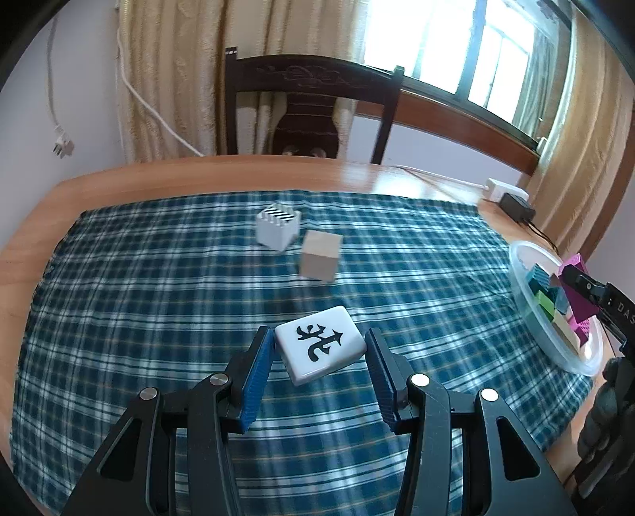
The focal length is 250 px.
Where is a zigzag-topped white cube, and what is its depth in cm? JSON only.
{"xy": [278, 221], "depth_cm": 21.1}
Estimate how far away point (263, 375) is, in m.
0.091
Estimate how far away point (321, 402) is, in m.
0.137
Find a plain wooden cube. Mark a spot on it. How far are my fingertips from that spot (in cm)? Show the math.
Where the fingertips would meet: pixel (317, 332), depth: about 13.1 cm
Plain wooden cube: pixel (320, 248), depth: about 19.4 cm
Forward = object depth - fingertip depth = 19.4 - 13.1 = 6.3 cm
Right of the fingertips: about 0.2 cm
Down from the fingertips: about -5.1 cm
Straight-line distance = sqrt(forward^2 + right^2 + down^2) = sqrt(6.3^2 + 0.2^2 + (-5.1)^2) = 8.1 cm
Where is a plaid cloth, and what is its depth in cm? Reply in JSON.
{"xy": [151, 293], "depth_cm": 17.2}
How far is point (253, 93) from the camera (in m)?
0.468
